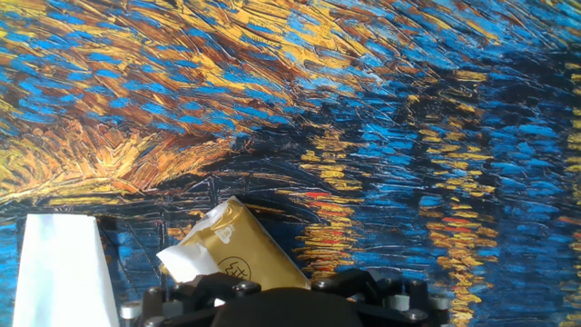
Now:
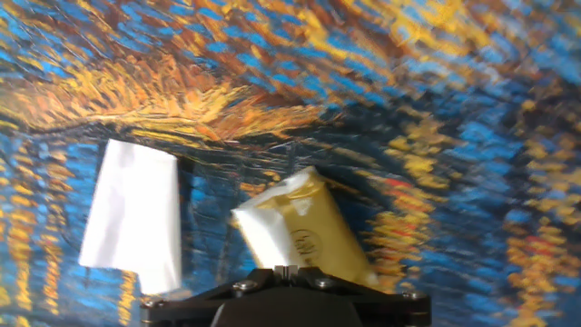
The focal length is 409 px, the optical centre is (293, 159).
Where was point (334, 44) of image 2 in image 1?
[231, 79]
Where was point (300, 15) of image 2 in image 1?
[194, 59]
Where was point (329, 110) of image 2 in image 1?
[238, 139]
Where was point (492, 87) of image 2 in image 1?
[378, 89]
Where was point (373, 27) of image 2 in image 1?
[263, 57]
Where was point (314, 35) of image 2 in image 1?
[211, 74]
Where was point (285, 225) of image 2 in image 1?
[211, 257]
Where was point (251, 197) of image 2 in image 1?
[179, 241]
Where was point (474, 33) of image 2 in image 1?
[351, 44]
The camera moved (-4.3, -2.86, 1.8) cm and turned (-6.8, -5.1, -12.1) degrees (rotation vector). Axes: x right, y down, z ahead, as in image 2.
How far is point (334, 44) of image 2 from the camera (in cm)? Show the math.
Match in image 1: (231, 79)
Lens distortion: small
With the camera's turn undone = (231, 79) rotated by (6.8, 5.1, 12.1) degrees = (290, 21)
Shift in x = 290 - 334 = -44 px
Pixels from centre = 290 - 293 = -3 px
Depth = (focal length * move right - pixels from centre * move ahead) / shift = (409 * (-4.3) - (-3) * 1.8) / (-44) = (-1758.7 - (-5.4)) / (-44) = -1753.3 / (-44) = 39.8 cm
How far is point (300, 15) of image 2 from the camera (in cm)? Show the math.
Match in image 1: (194, 59)
Lens distortion: small
With the camera's turn undone = (194, 59) rotated by (6.8, 5.1, 12.1) degrees = (257, -7)
Shift in x = 257 - 300 = -43 px
Pixels from centre = 257 - 293 = -36 px
Depth = (focal length * move right - pixels from centre * move ahead) / shift = (409 * (-4.3) - (-36) * 1.8) / (-43) = (-1758.7 - (-64.8)) / (-43) = -1693.9 / (-43) = 39.4 cm
